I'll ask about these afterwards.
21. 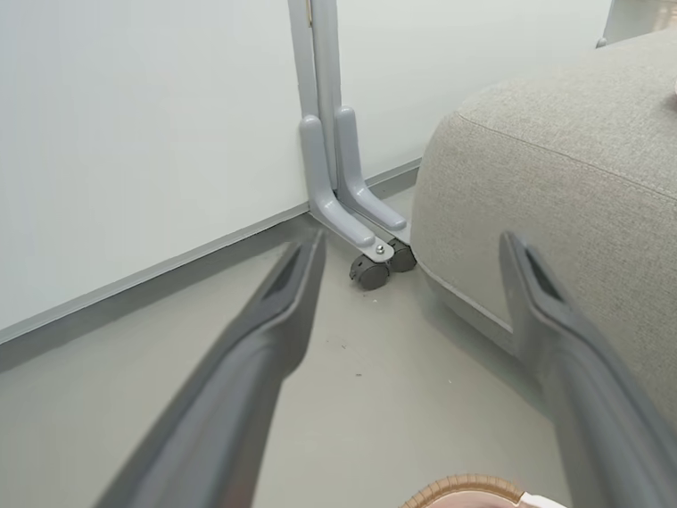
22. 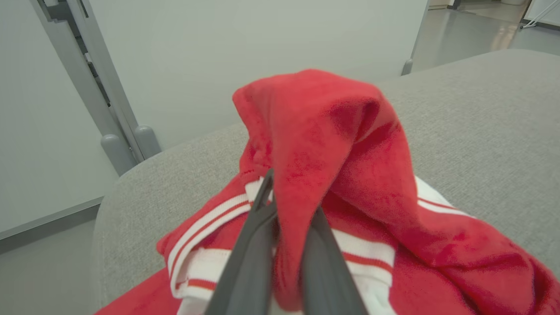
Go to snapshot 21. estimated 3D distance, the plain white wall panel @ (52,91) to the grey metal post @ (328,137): 39.0 centimeters
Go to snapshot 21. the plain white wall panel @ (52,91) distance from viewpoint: 50.3 centimeters
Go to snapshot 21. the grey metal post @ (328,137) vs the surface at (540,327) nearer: The surface at (540,327)
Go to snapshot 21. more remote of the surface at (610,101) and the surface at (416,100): The surface at (416,100)
